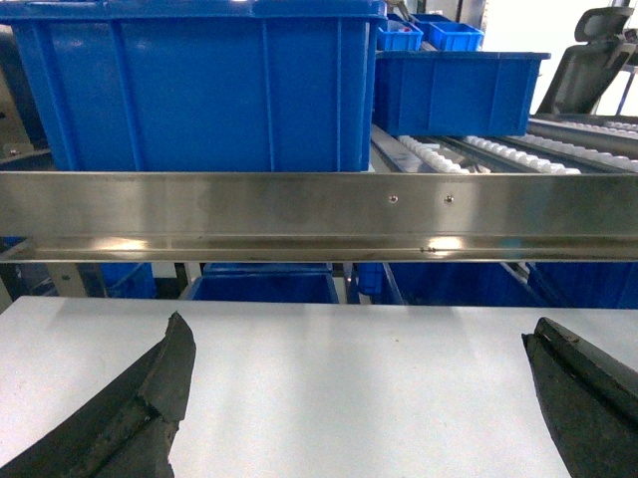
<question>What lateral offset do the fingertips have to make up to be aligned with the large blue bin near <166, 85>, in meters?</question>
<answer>Just about 0.159 m to the left.</answer>
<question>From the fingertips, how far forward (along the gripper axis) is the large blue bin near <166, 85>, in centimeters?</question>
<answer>About 32.7 cm, forward only.</answer>
